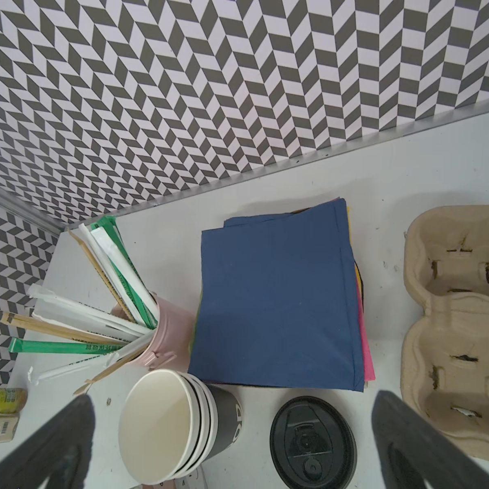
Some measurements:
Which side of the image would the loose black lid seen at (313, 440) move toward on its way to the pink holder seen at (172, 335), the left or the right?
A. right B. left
B.
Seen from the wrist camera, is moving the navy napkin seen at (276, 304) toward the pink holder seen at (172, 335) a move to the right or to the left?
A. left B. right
A.
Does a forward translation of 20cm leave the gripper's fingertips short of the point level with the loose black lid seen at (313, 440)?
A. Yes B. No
B.
